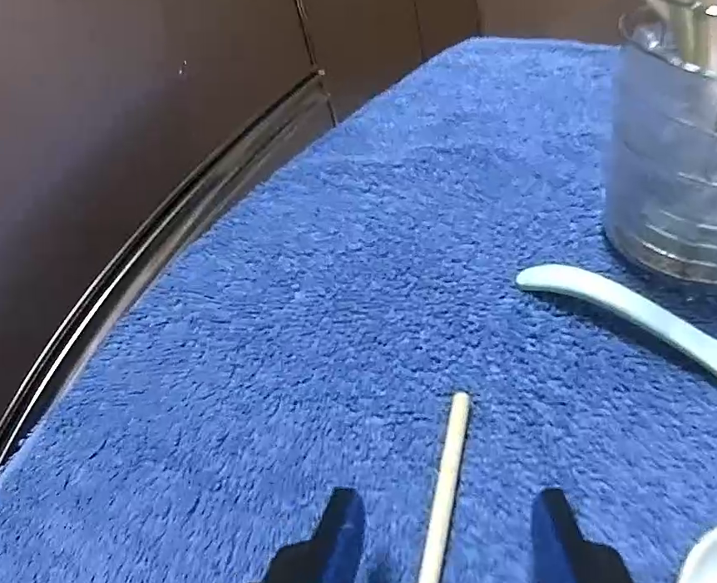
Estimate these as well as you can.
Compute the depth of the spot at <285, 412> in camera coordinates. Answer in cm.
19.1 cm

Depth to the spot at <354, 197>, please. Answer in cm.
27.9 cm

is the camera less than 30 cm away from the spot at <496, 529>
yes

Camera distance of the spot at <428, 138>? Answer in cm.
30.8 cm

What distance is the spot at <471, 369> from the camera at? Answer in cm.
18.4 cm

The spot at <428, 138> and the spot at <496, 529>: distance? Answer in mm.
239 mm

